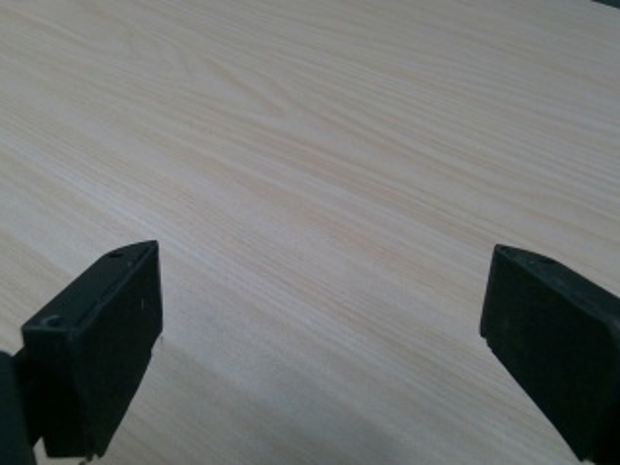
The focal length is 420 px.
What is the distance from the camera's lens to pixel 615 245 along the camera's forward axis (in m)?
0.202

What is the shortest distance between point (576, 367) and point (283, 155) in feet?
0.499

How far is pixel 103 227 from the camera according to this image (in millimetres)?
158

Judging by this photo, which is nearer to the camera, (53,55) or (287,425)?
(287,425)

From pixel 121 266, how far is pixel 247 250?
0.082 metres

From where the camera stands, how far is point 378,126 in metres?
0.230

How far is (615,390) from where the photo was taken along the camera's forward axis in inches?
2.62

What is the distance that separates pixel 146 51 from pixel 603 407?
26.0 cm

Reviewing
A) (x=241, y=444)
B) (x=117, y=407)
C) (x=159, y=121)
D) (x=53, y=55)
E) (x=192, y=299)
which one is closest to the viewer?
(x=117, y=407)

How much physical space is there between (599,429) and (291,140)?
17.0cm

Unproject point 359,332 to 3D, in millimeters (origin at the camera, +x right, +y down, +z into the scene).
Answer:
(17, 35, 149)

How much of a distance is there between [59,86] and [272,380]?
0.186 metres

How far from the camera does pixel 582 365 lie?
7.2 cm

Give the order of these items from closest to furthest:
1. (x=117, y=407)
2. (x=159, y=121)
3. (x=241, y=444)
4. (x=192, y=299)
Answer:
(x=117, y=407) → (x=241, y=444) → (x=192, y=299) → (x=159, y=121)

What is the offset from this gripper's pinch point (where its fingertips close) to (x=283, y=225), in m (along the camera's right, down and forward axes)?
(-0.012, -0.011, 0.061)

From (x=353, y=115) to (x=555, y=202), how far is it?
0.361ft

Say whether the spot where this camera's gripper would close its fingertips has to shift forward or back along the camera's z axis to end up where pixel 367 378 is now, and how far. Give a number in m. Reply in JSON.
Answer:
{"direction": "forward", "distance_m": 0.025}

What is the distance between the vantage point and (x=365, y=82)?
258 millimetres

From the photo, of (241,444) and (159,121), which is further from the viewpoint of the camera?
(159,121)

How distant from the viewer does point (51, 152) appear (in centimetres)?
17.8

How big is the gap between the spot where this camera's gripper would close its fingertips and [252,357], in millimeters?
44

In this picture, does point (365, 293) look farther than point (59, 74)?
No

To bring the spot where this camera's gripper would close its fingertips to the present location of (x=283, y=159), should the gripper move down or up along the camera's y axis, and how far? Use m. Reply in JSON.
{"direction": "up", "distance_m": 0.043}

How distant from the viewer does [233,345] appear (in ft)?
0.450

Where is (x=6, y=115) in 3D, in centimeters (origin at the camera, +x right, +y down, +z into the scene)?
(-14.3, -5.6, 18.8)

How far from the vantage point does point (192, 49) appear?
25.0 centimetres

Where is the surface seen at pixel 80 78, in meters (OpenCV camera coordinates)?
(-0.122, -0.082, 0.214)
